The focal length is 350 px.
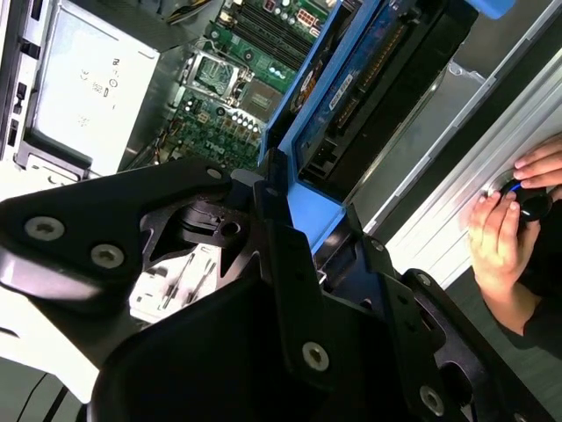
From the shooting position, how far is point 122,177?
0.288ft

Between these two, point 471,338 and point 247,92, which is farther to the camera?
point 247,92

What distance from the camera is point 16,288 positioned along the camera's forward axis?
0.206 feet

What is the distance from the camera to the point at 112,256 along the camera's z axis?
0.068m

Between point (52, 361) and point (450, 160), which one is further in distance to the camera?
point (450, 160)

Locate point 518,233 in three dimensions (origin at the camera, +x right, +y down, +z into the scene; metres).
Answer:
(0.340, 0.034, 0.490)

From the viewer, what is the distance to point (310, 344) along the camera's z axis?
0.067m

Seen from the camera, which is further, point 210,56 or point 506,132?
point 506,132

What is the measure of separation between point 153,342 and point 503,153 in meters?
0.544

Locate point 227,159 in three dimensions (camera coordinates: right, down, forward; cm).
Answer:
(-6.9, -6.6, 46.2)

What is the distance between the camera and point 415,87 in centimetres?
12.8

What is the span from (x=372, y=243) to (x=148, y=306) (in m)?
0.593

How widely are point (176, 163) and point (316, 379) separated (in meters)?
0.072

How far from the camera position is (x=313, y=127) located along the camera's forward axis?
0.151m

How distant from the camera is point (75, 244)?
6.6cm

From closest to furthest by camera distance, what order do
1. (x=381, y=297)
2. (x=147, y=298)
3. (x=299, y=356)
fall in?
(x=299, y=356)
(x=381, y=297)
(x=147, y=298)

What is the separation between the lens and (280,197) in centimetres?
11.5

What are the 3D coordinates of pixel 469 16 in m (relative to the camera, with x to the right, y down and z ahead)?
(0.064, -0.066, 0.117)

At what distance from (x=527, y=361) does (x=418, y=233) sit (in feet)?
6.383

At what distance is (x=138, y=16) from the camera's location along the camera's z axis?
1.082 ft

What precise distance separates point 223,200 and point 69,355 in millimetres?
58

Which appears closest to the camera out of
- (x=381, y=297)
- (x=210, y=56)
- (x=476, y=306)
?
(x=381, y=297)

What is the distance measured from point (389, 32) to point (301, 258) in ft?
0.294
